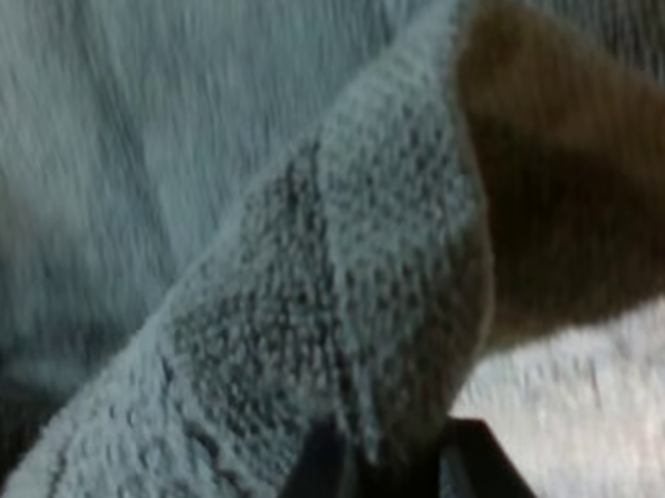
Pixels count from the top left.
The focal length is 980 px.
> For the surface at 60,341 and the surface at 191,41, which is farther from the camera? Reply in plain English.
The more distant is the surface at 60,341.
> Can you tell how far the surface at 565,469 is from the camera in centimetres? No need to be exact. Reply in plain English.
19 centimeters.
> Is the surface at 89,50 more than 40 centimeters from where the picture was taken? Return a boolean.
False
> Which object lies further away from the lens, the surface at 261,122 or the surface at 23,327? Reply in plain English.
The surface at 23,327 is farther.
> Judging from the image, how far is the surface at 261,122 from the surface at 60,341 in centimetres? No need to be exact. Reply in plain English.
It comes to 10 centimeters.
